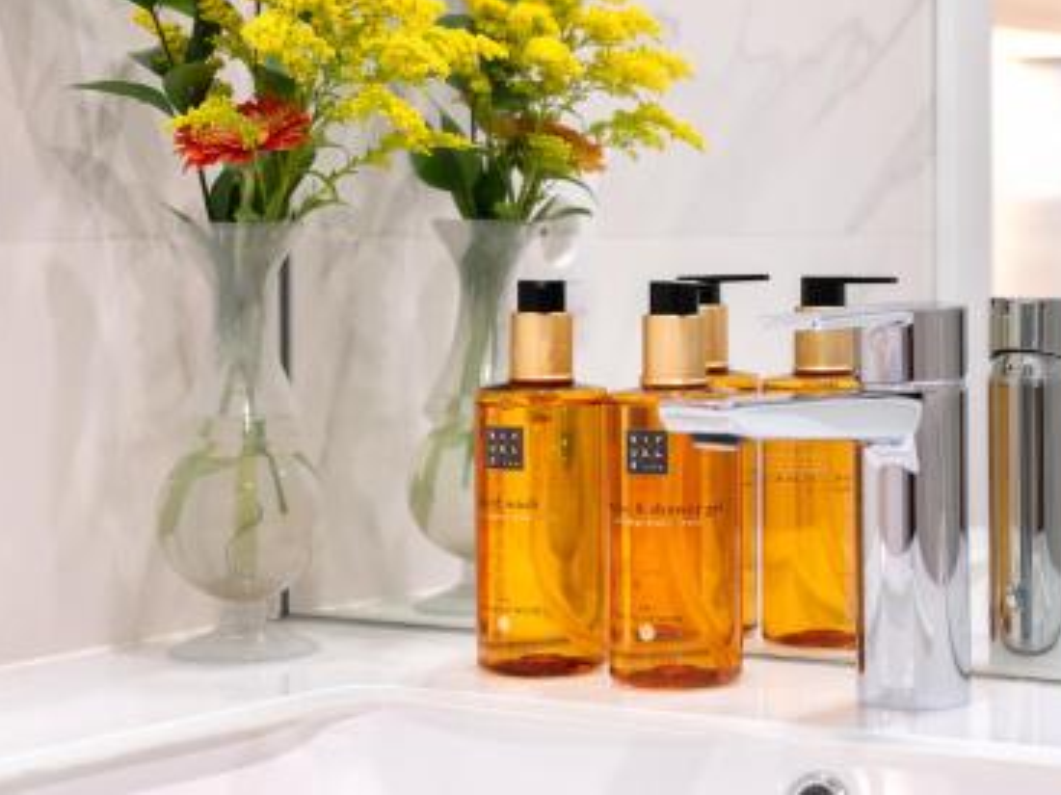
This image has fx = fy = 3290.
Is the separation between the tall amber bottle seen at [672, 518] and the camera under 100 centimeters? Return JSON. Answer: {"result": false}
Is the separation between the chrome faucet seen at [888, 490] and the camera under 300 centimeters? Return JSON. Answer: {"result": true}
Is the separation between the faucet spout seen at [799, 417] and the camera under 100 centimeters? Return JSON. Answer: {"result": false}
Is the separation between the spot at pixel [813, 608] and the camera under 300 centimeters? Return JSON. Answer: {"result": true}
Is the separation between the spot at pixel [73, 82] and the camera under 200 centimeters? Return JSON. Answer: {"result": true}
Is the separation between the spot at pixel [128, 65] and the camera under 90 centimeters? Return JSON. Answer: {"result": false}
